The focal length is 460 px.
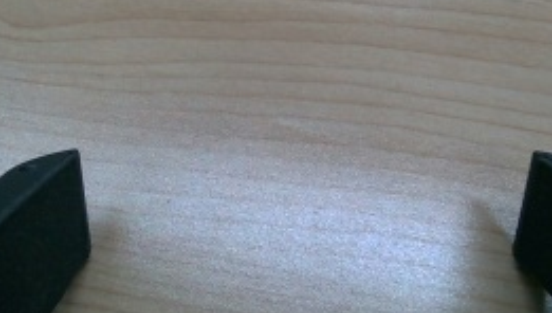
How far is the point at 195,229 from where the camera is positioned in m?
0.103

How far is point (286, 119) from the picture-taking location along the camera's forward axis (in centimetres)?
11.7

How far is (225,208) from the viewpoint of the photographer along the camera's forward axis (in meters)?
0.105

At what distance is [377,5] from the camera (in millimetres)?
135

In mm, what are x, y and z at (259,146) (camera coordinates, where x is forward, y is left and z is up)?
(113, 4, 2)

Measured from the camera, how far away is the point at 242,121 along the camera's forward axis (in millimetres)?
116

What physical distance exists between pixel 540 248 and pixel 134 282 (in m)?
0.079

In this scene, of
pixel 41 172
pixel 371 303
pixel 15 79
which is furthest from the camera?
pixel 15 79

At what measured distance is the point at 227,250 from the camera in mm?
101

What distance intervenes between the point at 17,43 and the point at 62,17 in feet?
0.047

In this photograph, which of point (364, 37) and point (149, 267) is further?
point (364, 37)

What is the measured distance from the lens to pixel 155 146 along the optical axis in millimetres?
112

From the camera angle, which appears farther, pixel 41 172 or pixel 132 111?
pixel 132 111

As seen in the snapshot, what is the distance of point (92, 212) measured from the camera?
0.104m

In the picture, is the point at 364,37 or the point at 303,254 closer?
the point at 303,254

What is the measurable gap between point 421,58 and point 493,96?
0.021m

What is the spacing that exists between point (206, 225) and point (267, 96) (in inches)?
1.48

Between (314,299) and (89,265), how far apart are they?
4.8 centimetres

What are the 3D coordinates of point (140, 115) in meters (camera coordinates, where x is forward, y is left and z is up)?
(0.116, 0.035, 0.011)

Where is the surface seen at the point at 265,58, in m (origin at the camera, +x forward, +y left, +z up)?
(0.125, 0.003, 0.027)

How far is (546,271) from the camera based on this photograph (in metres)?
0.083

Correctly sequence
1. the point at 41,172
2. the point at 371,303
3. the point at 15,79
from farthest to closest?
the point at 15,79 > the point at 371,303 > the point at 41,172

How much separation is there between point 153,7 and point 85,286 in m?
0.080
